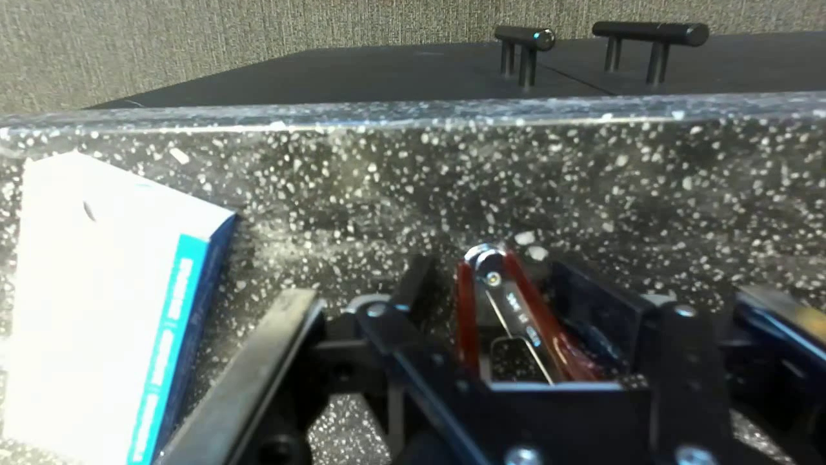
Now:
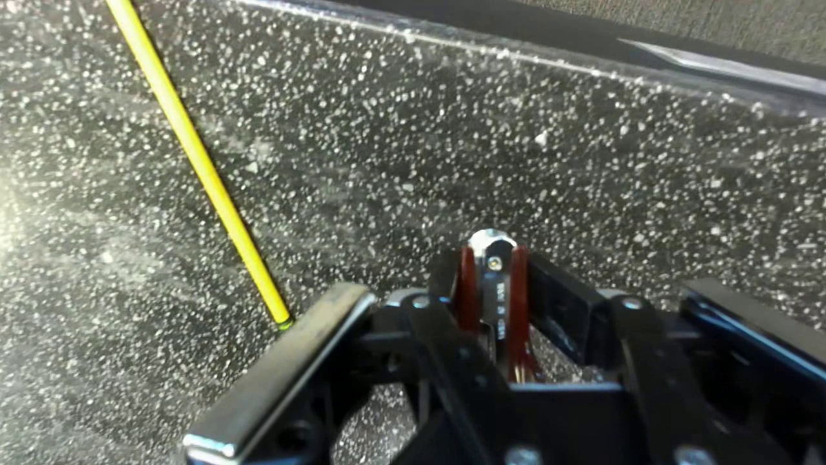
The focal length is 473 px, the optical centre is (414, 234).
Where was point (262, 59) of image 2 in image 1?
out of view
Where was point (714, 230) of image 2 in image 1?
out of view
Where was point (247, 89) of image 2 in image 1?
out of view
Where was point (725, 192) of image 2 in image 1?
out of view
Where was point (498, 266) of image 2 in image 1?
moved
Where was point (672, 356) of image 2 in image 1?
on the gripper
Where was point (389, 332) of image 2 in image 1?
on the gripper
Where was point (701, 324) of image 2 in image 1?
on the gripper
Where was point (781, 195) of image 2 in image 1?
out of view
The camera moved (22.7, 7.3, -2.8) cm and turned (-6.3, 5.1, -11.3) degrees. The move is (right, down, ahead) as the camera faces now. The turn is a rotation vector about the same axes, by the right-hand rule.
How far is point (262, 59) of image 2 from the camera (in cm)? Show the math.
Same point in image 1: out of view, so can't triangulate
Depth by eye ≈ 20.0 cm
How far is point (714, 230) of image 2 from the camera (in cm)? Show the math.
Same point in image 1: out of view, so can't triangulate
Depth by eye ≈ 20.7 cm
